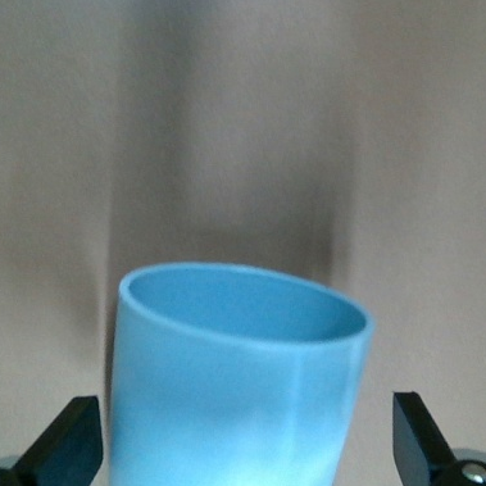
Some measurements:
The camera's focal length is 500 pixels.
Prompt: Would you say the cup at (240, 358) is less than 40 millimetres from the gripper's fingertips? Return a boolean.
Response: false

